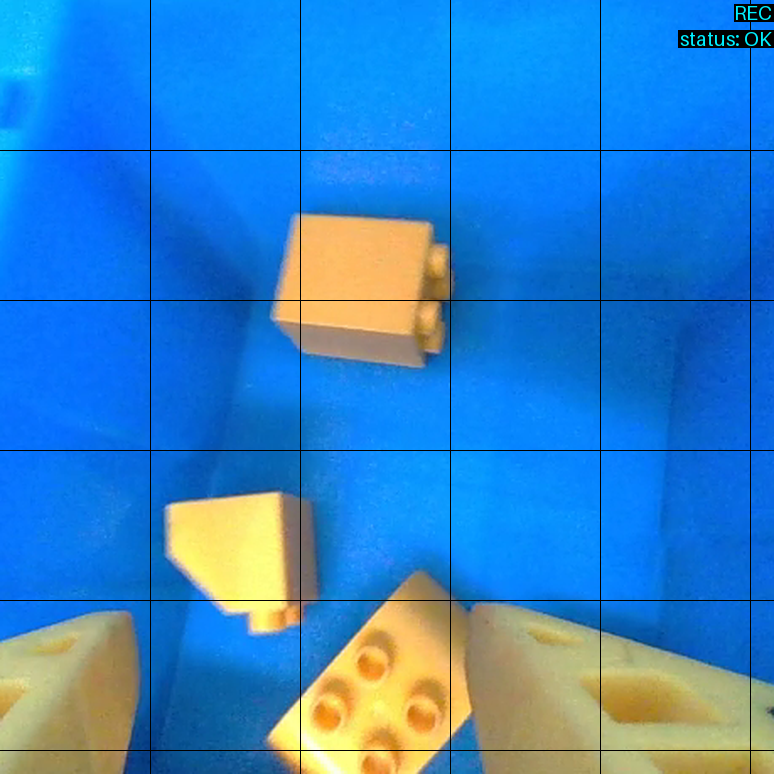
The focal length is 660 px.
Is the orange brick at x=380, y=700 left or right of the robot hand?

Right.

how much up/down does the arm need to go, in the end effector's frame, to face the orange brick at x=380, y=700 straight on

Down: 64 millimeters.

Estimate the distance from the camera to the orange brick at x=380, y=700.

About 159 millimeters.

